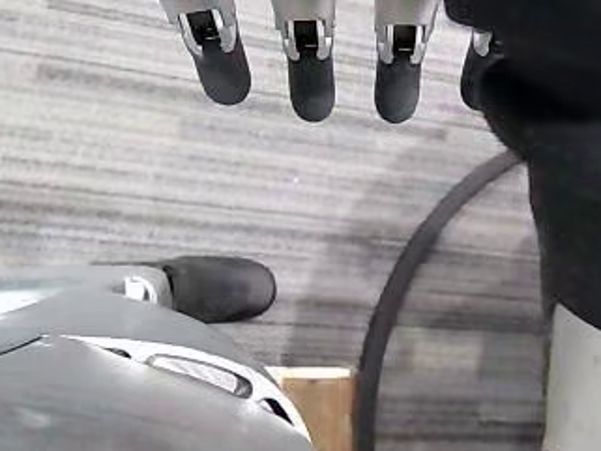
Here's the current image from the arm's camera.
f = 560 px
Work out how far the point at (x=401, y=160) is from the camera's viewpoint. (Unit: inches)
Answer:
25.0 inches
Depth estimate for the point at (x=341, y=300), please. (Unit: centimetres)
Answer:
60.6 centimetres
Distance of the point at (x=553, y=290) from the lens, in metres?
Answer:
0.072 metres
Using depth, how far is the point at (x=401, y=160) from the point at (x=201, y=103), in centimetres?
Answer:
22.4 centimetres
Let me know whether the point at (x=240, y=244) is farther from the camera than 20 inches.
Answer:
yes
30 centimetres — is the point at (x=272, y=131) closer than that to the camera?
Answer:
no
